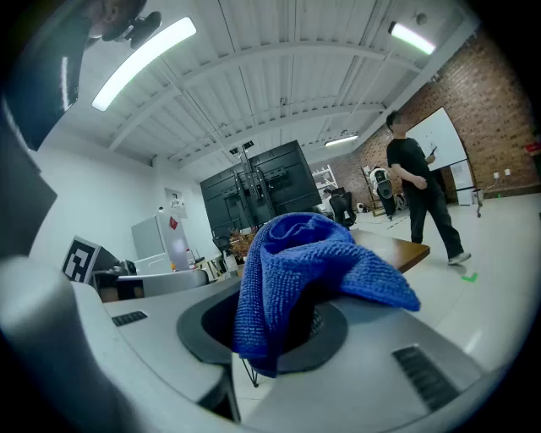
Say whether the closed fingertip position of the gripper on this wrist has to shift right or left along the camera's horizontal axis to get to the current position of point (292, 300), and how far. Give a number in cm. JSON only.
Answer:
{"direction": "right", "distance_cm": 2.2}

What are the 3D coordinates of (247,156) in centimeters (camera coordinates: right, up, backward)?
(-20.9, 56.8, -116.5)

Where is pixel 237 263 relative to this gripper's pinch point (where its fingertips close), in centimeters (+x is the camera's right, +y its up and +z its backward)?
(-21.5, -29.0, -74.5)

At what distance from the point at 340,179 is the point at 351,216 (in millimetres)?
2154

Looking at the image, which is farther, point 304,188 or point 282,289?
point 304,188

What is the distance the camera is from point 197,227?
2.65 meters

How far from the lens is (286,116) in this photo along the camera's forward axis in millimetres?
2269

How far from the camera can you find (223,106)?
5.297 feet

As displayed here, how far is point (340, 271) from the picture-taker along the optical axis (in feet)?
0.24

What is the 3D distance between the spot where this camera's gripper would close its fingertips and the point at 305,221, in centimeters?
6.1

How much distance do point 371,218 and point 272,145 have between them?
3.40 metres

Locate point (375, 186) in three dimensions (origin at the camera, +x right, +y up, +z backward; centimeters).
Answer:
(261.3, 69.0, -255.3)

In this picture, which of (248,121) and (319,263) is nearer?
(319,263)

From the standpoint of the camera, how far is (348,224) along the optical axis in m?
2.38

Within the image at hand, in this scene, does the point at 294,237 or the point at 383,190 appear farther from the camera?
the point at 383,190

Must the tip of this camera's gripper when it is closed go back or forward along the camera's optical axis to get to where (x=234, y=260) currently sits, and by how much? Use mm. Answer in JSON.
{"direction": "forward", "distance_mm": 729}

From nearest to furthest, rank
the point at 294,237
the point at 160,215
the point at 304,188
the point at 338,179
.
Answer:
the point at 294,237 → the point at 304,188 → the point at 160,215 → the point at 338,179

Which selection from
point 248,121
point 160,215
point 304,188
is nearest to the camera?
point 304,188

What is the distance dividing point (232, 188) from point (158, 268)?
94.9 cm

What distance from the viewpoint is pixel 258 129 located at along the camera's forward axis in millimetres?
2343

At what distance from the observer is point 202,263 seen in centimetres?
200.0

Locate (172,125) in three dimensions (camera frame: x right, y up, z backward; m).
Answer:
(-1.572, 1.462, -1.545)

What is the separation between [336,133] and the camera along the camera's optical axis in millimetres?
3210

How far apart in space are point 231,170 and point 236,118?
4.760 ft

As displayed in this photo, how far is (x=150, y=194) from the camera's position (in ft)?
5.80

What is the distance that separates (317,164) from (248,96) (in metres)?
3.03

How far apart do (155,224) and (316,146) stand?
437.6 centimetres
